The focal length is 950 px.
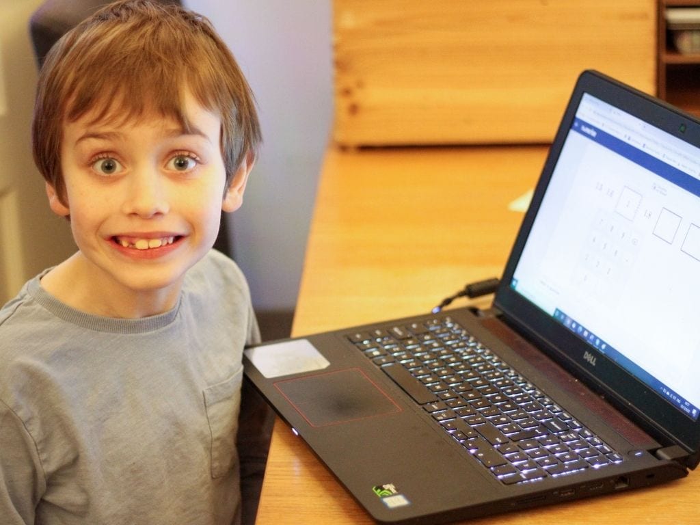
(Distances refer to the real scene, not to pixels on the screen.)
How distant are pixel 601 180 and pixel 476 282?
0.22 m

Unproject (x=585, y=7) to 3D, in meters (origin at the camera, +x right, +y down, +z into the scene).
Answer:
(0.36, -0.39, 1.47)

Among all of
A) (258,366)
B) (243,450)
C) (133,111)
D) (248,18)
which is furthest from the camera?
(248,18)

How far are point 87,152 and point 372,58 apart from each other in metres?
0.81

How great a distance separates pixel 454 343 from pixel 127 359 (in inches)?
12.5

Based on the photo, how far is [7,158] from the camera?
50.9 inches

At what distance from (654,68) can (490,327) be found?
718 millimetres

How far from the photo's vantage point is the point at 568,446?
768 millimetres

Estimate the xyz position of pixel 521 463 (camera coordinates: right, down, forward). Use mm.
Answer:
(133, 156, 740)

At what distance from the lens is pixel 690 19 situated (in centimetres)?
147

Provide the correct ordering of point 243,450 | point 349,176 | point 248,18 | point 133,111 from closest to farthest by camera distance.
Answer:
point 133,111, point 243,450, point 349,176, point 248,18

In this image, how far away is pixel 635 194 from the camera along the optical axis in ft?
2.86

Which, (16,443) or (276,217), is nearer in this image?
(16,443)

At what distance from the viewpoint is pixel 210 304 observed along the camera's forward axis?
981mm

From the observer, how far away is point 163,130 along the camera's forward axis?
0.78m

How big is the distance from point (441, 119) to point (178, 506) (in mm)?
855

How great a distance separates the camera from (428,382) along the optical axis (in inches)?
34.2

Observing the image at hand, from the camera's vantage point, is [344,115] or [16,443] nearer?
[16,443]

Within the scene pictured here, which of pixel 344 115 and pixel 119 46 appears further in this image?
pixel 344 115

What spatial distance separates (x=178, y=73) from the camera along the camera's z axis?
2.61 feet

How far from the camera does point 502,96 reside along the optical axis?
152cm

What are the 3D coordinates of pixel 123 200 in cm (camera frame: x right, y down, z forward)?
(-18, -5, 78)

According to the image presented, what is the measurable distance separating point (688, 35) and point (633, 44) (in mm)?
84
